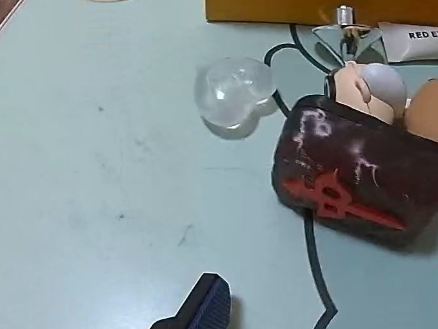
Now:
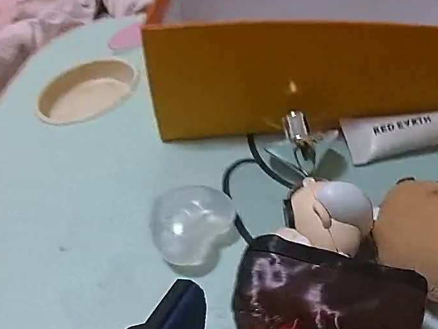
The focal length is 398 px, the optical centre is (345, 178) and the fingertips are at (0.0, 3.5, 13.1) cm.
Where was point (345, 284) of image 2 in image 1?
[383, 144]
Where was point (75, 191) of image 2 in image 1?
[117, 58]
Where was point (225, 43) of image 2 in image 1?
out of view
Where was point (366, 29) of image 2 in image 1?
out of view
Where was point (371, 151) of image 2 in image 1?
[405, 53]
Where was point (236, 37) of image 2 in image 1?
out of view
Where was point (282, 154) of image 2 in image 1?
[329, 38]
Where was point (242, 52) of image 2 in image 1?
out of view
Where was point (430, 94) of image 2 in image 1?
out of view
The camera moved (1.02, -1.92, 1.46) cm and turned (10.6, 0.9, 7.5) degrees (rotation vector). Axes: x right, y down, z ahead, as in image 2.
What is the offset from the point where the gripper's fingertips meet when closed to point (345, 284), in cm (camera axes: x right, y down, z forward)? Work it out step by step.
Same point in image 1: (383, 144)
Lens distortion: small
Without the rotation = (383, 144) rotated by (-10.6, -0.9, -7.5) degrees = (377, 213)
Disparity in y = 213 - 284 = -71 px
Pixels from centre = 213 - 178 = 35 px
Depth = (focal length * move down - pixels from centre * move ahead) / disparity = (398 * (-1.92) - 35 * 1.46) / (-71) = (-764.16 - 51.1) / (-71) = -815.26 / (-71) = 11.5 cm
Right of the camera = (x - centre x) * depth / focal length = (345 - 345) * 11.5 / 398 = 0.0 cm
Down from the camera = (y - centre y) * depth / focal length = (284 - 178) * 11.5 / 398 = 3.1 cm
Offset = (right, down, depth) - fingertips = (0.0, 3.1, 11.5) - (0.0, 3.5, 13.1) = (0.0, -0.4, -1.6) cm
Between the fingers? yes
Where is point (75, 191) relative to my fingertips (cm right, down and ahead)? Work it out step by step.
Same point in image 1: (117, 58)
Lens distortion: too large to triangulate
Depth by eye ≈ 16.7 cm
Right of the camera ≈ -13.6 cm
Down from the camera ≈ 0.7 cm
Offset = (right, down, depth) - fingertips = (-13.6, 0.7, 16.7) - (0.0, 3.5, 13.1) = (-13.6, -2.8, 3.6) cm
Between the fingers? no
